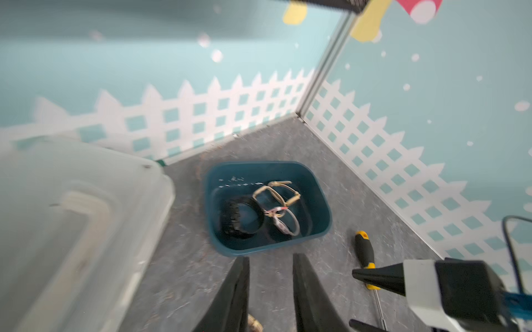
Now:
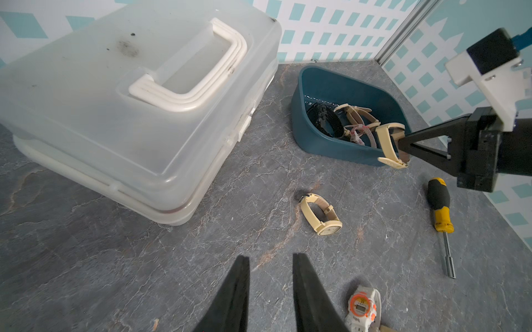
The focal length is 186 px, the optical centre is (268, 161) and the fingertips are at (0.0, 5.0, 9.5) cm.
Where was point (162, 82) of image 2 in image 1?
out of view
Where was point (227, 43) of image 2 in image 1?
[83, 220]
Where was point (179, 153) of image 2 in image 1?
out of view
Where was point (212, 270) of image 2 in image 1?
out of view
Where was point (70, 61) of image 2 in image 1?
out of view
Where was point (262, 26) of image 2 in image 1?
[132, 179]
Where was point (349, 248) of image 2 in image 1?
out of view
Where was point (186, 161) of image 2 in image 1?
out of view
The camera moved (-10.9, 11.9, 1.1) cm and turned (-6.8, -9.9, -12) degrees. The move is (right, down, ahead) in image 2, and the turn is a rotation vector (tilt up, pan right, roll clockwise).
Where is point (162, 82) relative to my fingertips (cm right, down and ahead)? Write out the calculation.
In image 1: out of view, so can't triangulate
Depth by eye ~ 16.2 cm
Right of the camera ~ -9.2 cm
Down from the camera ~ -6.4 cm
From the fingertips = (right, down, depth) - fingertips = (-9.2, -6.4, 16.2) - (0.0, 5.0, 9.5) = (-9.2, -11.4, 6.7) cm
Between the fingers? no
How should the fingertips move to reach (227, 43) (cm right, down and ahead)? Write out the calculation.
In image 1: (83, 220)
Lens distortion: small, but non-square pixels can throw off triangulation
Depth by eye ~ 20.8 cm
Right of the camera ~ -4.6 cm
Down from the camera ~ -12.3 cm
From the fingertips = (right, down, depth) - fingertips = (-4.6, -12.3, 20.8) - (0.0, 5.0, 9.5) = (-4.6, -17.3, 11.3) cm
Between the fingers? no
